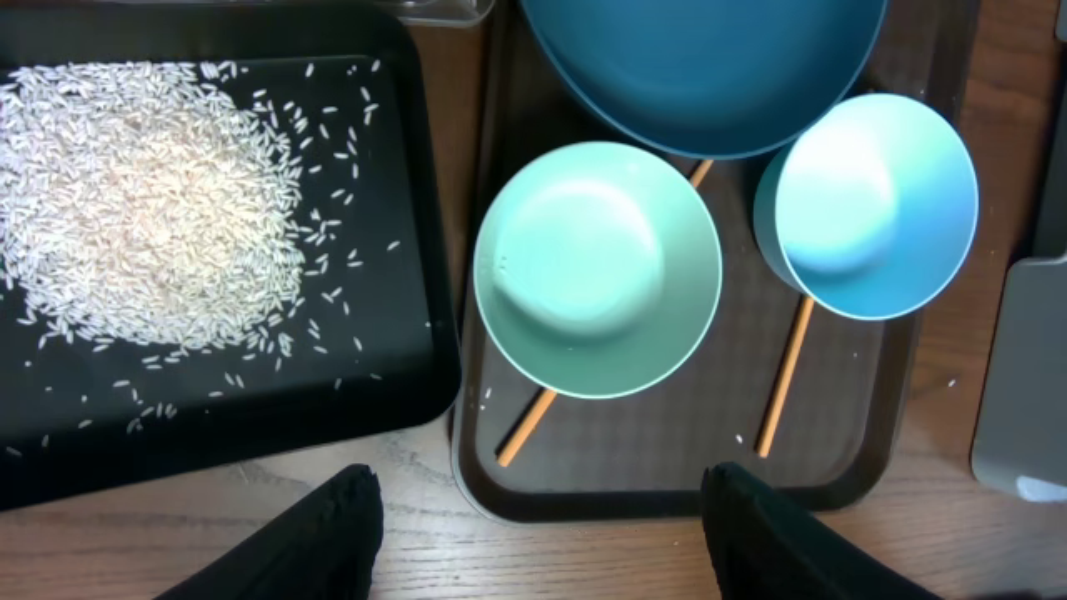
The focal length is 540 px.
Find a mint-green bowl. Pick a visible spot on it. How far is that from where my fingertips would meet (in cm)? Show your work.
Where the fingertips would meet: at (532, 492), depth ≈ 9.5 cm
Mint-green bowl: at (597, 255), depth ≈ 29.8 cm
Ahead = object depth − fingertip depth = 29.8 − 9.5 = 20.3 cm
Right of the fingertips ≈ 3.4 cm
Down from the fingertips ≈ -5.9 cm
Straight-line distance = √(ahead² + right² + down²) = √(20.3² + 3.4² + (-5.9)²) = 21.4 cm
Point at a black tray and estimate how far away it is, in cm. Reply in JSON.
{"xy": [284, 415], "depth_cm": 26.9}
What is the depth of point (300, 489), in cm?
28.2
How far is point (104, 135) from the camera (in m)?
0.235
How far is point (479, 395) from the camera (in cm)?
29.7
